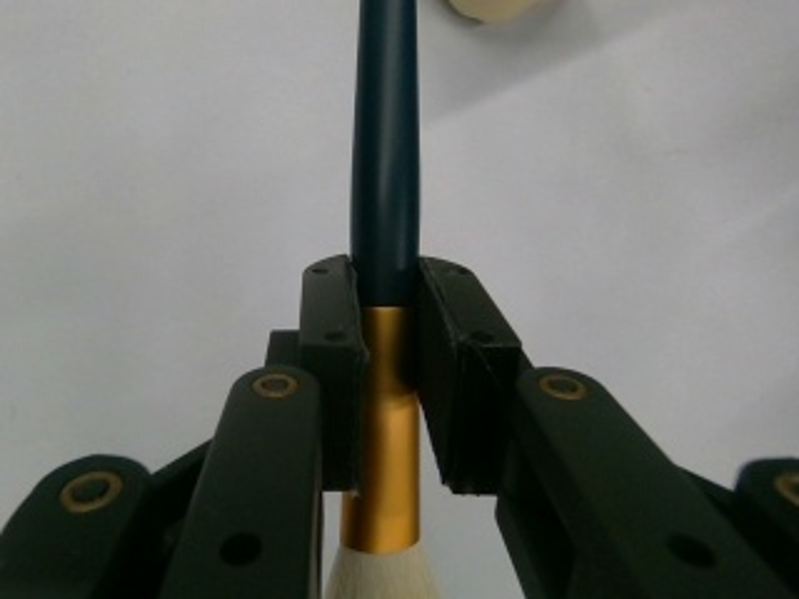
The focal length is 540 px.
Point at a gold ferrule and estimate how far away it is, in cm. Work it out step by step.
Position in the image: (378, 507)
Endpoints: (380, 308), (380, 552)
Apparent span = 552 - 308 = 244 px
Real span ≈ 4.1 cm
Depth = focal length * real span / apparent span = 540 * 4.1 / 244 = 9.1 cm
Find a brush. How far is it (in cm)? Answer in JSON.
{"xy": [378, 565], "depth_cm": 8.9}
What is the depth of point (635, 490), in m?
0.053
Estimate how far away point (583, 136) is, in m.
0.247
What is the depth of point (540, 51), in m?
0.249
